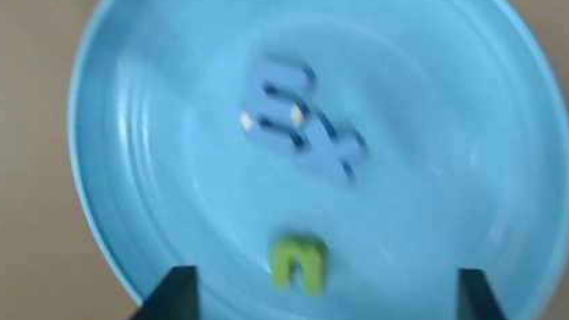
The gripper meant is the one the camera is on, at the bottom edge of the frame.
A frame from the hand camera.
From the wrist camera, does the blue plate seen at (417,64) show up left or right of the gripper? right
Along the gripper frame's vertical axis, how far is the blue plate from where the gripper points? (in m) up by 0.074 m
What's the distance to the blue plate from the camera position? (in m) about 0.199 m
